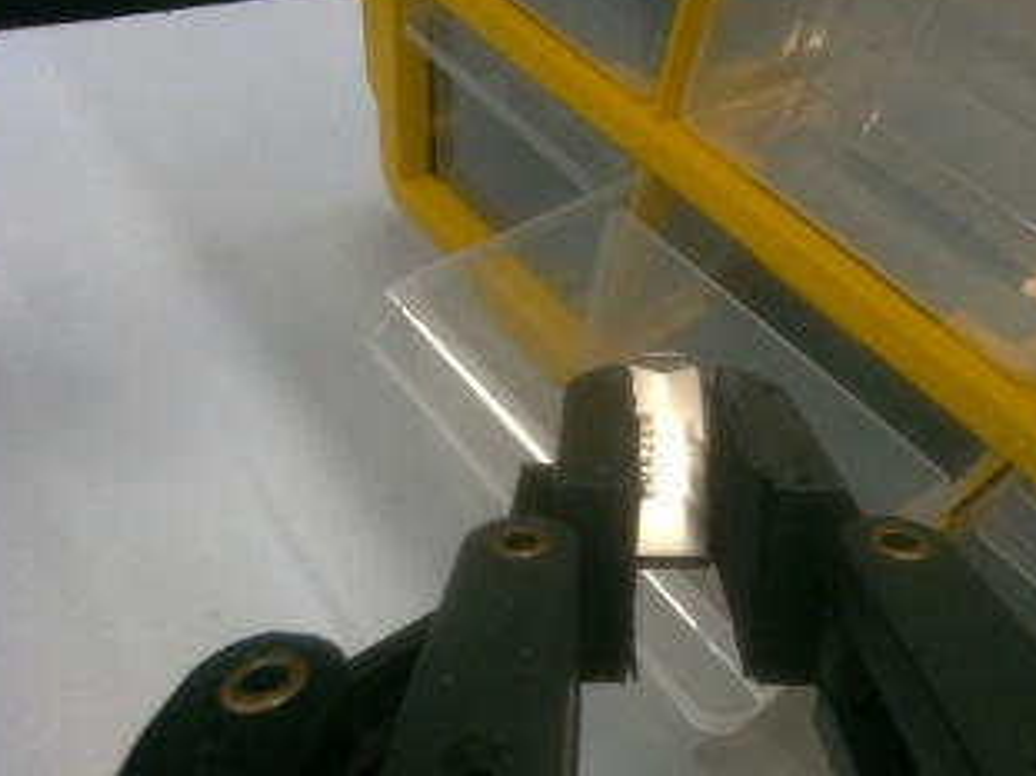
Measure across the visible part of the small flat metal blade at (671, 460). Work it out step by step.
Actual size: about 2.4 cm
Opposite edges: (668, 371), (675, 558)
Size in the image = sqrt((675 - 668)^2 + (558 - 371)^2) = 187 px
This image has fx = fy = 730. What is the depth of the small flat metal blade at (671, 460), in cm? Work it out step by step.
Distance from the camera = focal length * actual size / size in the image = 730 * 2.4 / 187 = 9.4 cm
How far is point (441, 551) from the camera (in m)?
0.24
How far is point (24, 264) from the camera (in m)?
0.28
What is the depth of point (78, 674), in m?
0.20
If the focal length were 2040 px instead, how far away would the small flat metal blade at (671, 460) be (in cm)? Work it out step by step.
Distance from the camera = focal length * actual size / size in the image = 2040 * 2.4 / 187 = 26.2 cm
